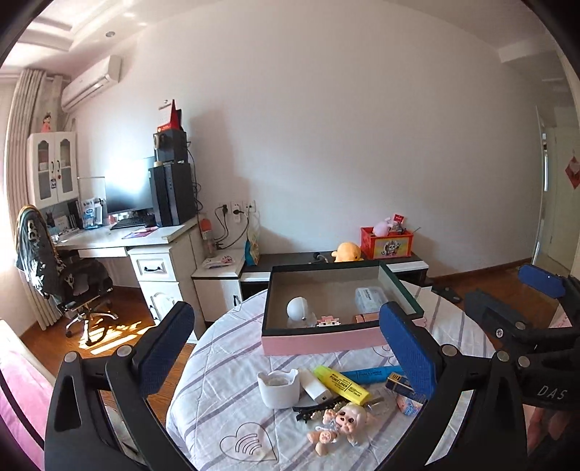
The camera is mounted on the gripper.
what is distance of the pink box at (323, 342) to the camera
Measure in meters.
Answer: about 0.332 meters
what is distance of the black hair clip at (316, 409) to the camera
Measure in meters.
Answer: about 0.225 meters
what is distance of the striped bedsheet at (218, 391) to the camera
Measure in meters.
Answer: about 0.262 meters
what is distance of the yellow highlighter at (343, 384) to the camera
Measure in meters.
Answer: about 0.245 meters
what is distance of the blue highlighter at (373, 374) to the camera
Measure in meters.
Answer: about 0.267 meters
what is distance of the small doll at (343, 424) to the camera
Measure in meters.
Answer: about 0.178 meters
